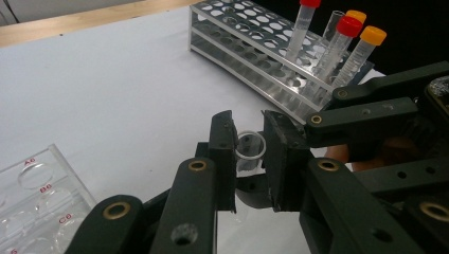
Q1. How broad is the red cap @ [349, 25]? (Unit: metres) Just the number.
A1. 0.021

